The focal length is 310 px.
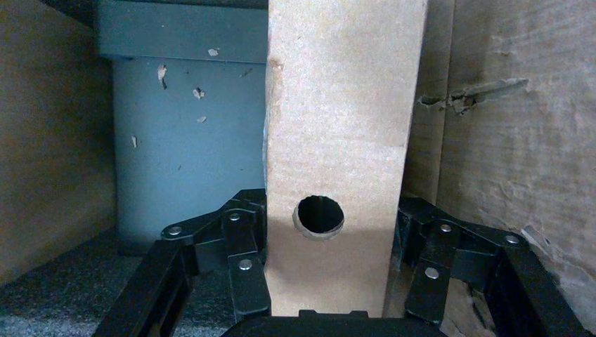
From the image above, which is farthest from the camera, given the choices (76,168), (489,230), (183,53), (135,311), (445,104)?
(76,168)

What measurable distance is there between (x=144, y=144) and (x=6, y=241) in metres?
0.12

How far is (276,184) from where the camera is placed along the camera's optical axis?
0.12 meters

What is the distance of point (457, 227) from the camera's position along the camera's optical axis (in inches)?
4.32

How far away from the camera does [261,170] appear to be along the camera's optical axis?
275 mm

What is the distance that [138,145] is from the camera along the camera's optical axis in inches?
10.63

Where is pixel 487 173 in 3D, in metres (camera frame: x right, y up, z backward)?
(0.072, 0.000, -0.117)

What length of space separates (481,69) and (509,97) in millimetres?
19

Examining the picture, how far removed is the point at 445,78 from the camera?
0.14m

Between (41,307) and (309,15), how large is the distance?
24.5cm

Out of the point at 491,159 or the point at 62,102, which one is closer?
the point at 491,159

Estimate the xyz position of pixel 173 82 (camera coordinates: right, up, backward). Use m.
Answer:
(-0.108, 0.076, -0.259)

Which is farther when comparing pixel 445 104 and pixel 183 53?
pixel 183 53

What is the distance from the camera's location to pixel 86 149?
0.30 m

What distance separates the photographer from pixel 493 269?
10.1 centimetres

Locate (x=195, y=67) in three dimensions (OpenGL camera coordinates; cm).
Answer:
(-8.8, 8.8, -25.6)

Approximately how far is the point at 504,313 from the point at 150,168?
27.1 cm

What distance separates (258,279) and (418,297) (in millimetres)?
43

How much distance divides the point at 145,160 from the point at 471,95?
256mm

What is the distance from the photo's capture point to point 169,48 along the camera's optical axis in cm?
23.3

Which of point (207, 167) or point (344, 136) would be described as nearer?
point (344, 136)

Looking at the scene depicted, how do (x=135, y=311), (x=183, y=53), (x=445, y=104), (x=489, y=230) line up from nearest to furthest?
(x=135, y=311) → (x=489, y=230) → (x=445, y=104) → (x=183, y=53)

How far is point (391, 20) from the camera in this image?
0.11 m
